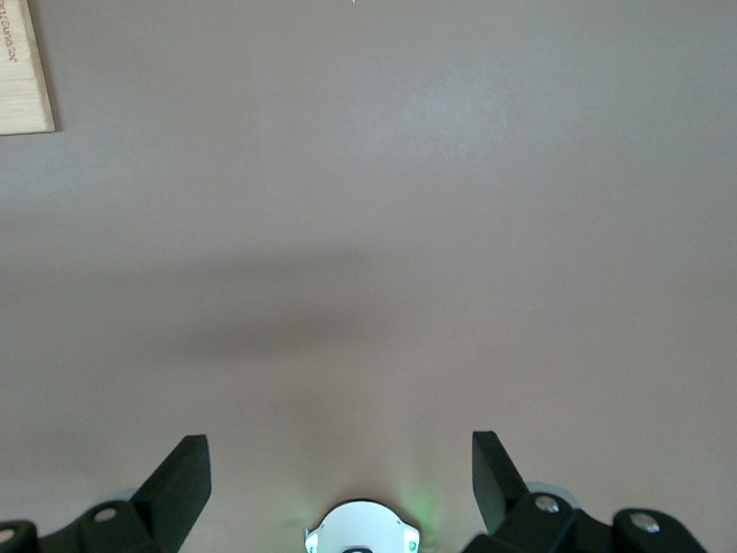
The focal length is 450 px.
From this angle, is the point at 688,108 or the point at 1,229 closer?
the point at 688,108

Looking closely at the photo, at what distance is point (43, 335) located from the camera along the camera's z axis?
0.662 m

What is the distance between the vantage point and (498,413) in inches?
26.92

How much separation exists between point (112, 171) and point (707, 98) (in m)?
0.793

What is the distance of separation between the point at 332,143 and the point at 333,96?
0.059 m

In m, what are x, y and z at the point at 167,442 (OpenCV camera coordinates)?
(-0.325, 0.262, 0.705)

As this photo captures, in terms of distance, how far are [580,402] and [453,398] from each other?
19.6 centimetres

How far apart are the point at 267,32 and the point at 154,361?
0.491 m

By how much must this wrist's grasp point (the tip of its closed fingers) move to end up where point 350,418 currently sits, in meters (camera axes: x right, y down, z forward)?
(-0.021, 0.158, 0.526)

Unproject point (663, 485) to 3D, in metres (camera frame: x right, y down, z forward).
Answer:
(0.470, 0.334, 0.710)

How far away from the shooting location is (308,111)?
0.581 m

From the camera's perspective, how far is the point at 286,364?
669 millimetres

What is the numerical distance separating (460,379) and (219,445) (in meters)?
0.393

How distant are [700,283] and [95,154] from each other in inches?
33.95

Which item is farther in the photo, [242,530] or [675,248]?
[242,530]

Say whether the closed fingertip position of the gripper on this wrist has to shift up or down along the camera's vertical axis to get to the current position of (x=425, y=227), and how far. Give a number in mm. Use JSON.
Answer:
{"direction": "up", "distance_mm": 130}

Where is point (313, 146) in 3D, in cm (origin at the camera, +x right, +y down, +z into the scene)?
(-7.7, -17.5, 59.2)

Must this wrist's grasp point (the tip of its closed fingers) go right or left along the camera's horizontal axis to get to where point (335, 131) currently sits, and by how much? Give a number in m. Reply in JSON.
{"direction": "left", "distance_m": 0.036}

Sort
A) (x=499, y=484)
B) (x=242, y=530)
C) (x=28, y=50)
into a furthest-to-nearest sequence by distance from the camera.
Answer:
(x=242, y=530) → (x=28, y=50) → (x=499, y=484)

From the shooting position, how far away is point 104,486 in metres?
0.726

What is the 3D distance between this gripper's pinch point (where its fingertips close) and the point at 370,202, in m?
0.474

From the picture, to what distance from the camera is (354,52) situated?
56.3 centimetres

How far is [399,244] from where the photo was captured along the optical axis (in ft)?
2.043

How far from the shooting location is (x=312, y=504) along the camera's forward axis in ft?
2.391

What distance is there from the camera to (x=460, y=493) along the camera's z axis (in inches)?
28.32

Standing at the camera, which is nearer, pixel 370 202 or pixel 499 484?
pixel 499 484

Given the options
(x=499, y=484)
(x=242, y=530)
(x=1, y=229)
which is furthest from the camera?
(x=242, y=530)
